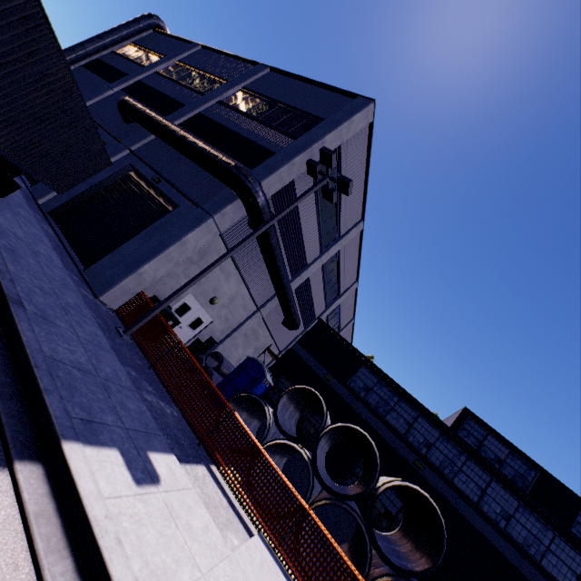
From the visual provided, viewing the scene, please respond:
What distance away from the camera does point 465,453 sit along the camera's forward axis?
46.9 ft

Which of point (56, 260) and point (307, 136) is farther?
point (307, 136)

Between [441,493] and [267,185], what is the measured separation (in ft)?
53.2

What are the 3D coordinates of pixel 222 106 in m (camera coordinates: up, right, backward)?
(10.50, -3.86, -16.59)

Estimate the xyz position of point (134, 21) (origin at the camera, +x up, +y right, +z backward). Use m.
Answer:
(22.11, -12.79, -23.86)

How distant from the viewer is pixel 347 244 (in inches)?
864

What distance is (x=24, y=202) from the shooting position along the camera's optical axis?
11.0 m

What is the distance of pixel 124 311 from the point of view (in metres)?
10.7

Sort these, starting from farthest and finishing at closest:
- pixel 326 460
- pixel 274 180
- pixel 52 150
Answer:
pixel 326 460, pixel 274 180, pixel 52 150

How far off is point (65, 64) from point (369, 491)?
41.7ft

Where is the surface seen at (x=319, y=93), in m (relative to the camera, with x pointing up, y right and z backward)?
(10.68, 1.55, -15.78)

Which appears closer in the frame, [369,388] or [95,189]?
[95,189]

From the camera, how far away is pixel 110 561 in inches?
111

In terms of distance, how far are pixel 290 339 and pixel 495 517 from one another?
1630cm

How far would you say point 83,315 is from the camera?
7.42m

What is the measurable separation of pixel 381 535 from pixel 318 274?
48.8 feet

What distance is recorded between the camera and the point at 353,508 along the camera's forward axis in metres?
8.11

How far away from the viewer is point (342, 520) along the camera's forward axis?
1357 cm

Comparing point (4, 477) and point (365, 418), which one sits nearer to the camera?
point (4, 477)

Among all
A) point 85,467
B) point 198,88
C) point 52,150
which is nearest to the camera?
point 85,467

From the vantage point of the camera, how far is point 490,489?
13.5 metres

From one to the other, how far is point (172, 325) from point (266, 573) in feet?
28.1

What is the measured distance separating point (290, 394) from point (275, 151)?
35.9 ft
